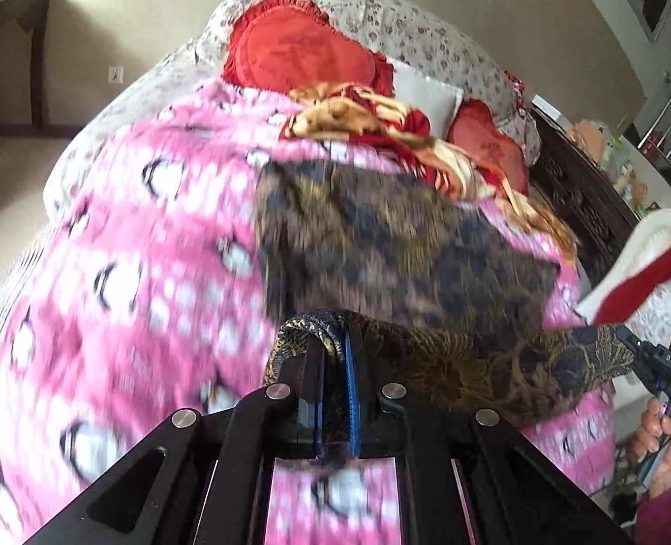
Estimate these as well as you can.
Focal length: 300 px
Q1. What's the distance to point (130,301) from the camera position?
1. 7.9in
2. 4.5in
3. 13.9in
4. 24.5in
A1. 1

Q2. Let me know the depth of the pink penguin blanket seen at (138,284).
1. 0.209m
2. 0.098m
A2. 1

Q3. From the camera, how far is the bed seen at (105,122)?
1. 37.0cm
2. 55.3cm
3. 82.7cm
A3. 1

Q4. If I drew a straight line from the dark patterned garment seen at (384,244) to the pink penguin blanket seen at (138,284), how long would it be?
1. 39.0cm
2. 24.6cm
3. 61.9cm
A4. 2

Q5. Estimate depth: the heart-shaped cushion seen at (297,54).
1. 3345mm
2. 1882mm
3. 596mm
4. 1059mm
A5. 3

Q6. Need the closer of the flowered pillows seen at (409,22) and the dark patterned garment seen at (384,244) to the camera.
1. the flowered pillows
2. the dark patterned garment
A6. 2

